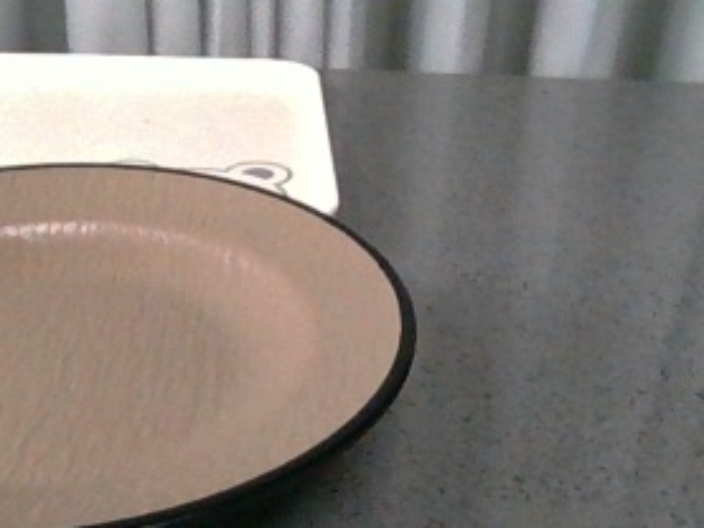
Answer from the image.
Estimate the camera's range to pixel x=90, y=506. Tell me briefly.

Looks like 22.7 cm.

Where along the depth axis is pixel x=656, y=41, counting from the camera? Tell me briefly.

Looks like 77.8 cm.

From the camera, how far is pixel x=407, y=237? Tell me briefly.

Looks like 48.8 cm.

